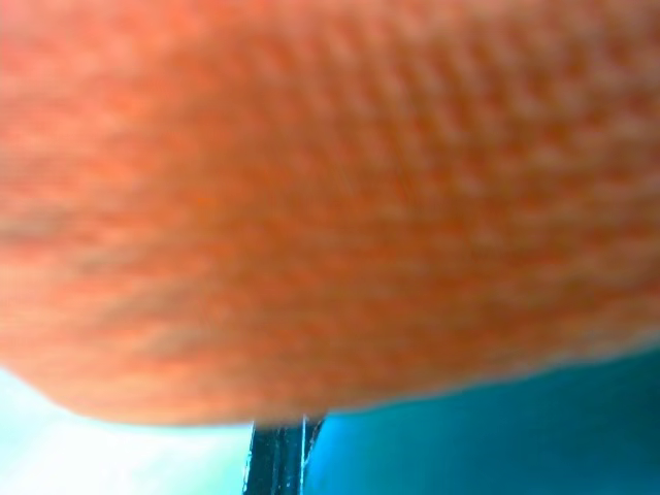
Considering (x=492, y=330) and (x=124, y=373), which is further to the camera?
(x=124, y=373)

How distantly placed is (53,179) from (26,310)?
27 mm

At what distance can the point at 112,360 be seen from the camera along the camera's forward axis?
0.079 metres

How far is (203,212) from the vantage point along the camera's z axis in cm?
6.8

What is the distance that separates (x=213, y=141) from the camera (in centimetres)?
6.4

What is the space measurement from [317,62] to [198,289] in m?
0.042

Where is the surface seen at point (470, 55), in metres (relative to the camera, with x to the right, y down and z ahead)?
(0.022, -0.030, 0.062)

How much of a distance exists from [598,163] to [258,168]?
0.052 meters

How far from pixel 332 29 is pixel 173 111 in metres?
0.027

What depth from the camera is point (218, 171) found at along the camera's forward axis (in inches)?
2.58

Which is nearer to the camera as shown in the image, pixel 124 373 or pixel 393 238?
pixel 393 238

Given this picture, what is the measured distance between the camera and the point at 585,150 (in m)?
0.061

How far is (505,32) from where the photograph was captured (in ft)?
0.195

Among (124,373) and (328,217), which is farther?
(124,373)

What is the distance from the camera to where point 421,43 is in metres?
0.063

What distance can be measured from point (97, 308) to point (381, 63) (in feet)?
0.209

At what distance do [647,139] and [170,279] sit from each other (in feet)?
0.259

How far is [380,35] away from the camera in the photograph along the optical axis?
62mm

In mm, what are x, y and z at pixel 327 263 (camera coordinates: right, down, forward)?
(0, 2, 60)

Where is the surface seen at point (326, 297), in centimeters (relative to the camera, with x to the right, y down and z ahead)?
(0.0, 0.7, 6.0)

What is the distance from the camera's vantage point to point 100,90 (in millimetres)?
65
